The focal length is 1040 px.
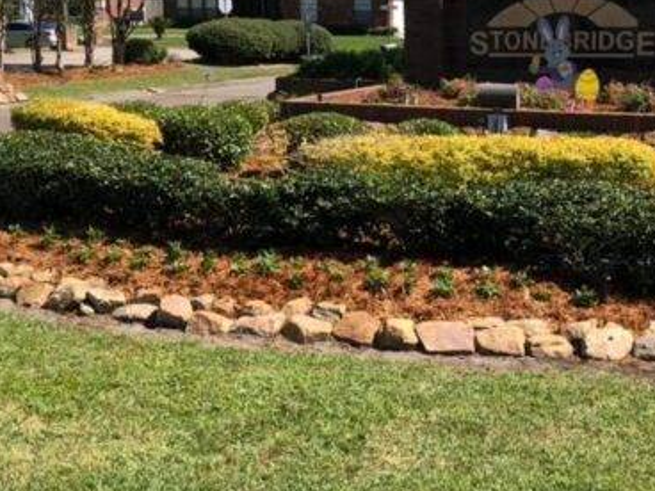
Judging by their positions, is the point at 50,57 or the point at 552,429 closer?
the point at 552,429

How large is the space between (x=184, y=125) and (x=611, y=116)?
4.76 metres

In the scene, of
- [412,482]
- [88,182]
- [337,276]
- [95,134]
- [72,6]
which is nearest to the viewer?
[412,482]

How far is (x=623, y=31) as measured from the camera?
1393 centimetres

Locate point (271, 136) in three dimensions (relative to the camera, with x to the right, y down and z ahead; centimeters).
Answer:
(-61, -122, 1172)

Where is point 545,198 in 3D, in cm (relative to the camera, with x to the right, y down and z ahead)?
(148, -32, 696)

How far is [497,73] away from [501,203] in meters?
8.35

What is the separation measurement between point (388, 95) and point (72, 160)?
6.53 m

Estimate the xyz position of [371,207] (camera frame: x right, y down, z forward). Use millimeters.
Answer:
(308, -269, 7332)

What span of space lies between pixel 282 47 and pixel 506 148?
2991cm

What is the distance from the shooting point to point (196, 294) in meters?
6.97

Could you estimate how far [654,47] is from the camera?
45.4 ft

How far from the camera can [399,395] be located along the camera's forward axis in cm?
528

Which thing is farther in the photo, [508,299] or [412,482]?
[508,299]

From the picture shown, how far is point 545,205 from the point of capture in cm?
690

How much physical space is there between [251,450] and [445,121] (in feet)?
26.7

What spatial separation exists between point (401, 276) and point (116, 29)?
2944 cm

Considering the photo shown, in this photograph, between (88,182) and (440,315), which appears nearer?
(440,315)

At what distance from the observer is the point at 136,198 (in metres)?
8.12

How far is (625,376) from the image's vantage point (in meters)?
5.50

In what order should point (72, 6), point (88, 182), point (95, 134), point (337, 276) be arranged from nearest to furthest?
point (337, 276) < point (88, 182) < point (95, 134) < point (72, 6)

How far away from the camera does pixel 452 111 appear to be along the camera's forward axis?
12.4m

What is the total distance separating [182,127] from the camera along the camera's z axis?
1057 centimetres
